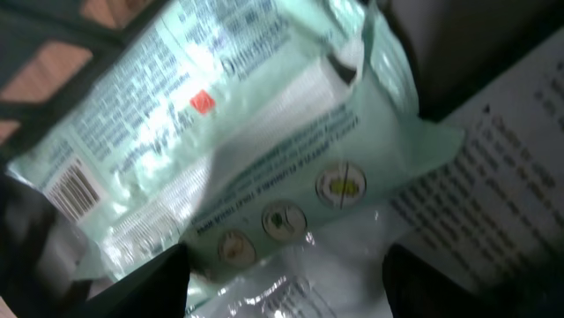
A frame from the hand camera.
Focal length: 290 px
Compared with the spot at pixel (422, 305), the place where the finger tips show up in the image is higher.
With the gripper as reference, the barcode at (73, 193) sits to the left.
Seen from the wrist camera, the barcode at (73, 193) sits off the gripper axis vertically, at 0.023 metres up.
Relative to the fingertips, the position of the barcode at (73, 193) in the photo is higher.
